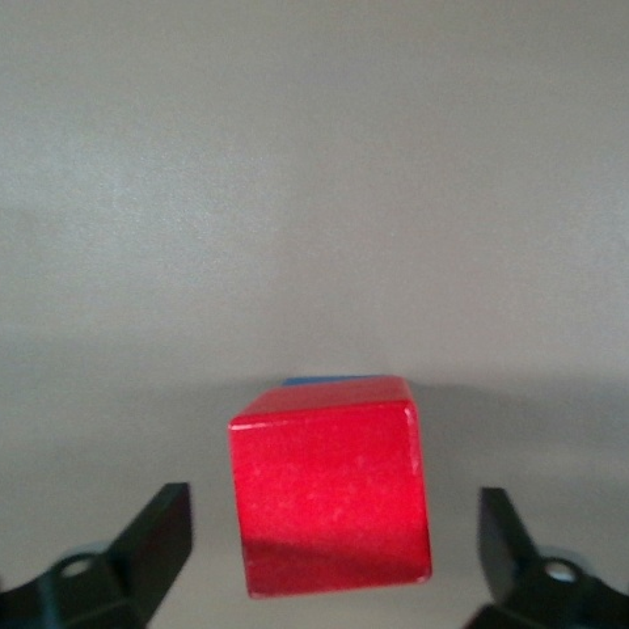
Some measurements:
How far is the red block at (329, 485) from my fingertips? approximately 0.033 metres
